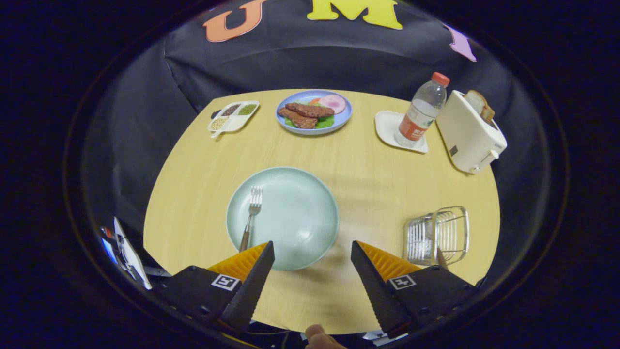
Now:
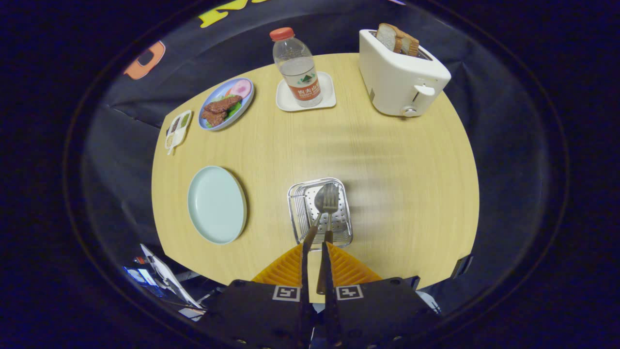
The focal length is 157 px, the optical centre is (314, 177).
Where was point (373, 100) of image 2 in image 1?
[453, 155]
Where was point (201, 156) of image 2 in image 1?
[265, 155]
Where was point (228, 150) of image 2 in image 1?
[313, 160]
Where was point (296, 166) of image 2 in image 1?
[396, 200]
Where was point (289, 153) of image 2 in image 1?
[389, 185]
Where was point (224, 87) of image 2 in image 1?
[312, 95]
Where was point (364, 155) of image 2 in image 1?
[444, 200]
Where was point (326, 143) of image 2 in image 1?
[421, 183]
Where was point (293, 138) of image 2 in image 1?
[394, 172]
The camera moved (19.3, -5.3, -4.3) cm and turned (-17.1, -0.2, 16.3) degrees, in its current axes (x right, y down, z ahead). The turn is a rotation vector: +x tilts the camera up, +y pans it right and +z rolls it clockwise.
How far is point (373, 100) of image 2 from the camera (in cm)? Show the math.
In image 1: (453, 155)
Lens distortion: too large to triangulate
Depth by eye ≈ 27.2 cm
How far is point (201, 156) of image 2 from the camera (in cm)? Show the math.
In image 1: (265, 155)
Lens distortion: too large to triangulate
Depth by eye ≈ 36.4 cm
